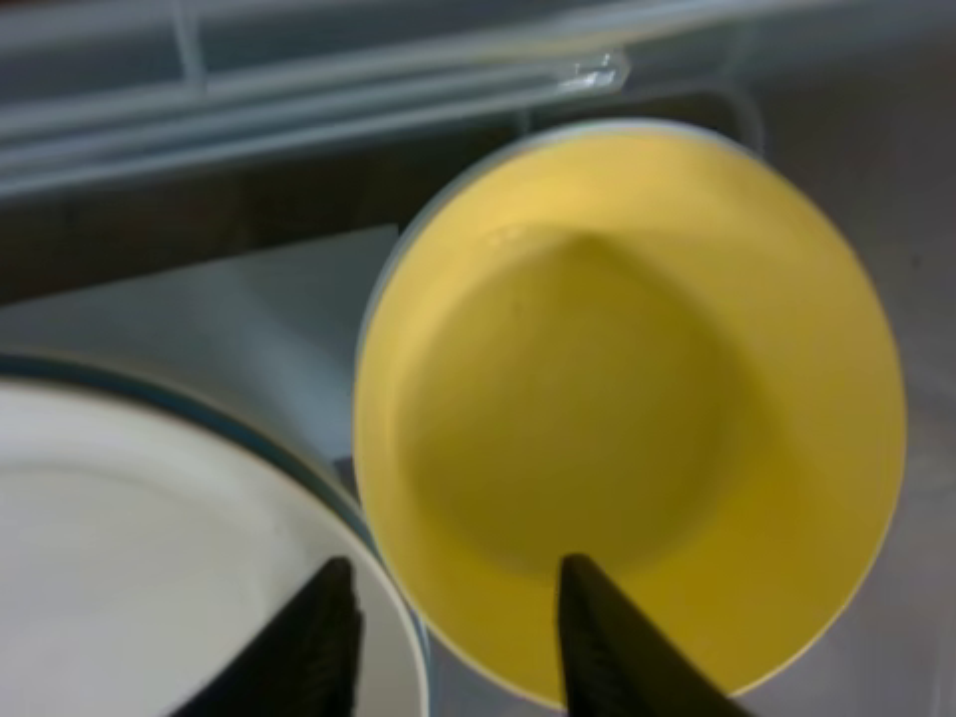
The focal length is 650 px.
The side of the gripper that the plate at [70, 546] is on is the left.
The camera is separated from the yellow bowl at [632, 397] by 19.1 cm.
Taken left-right from the claw, the yellow bowl is located 5.0 cm to the right.
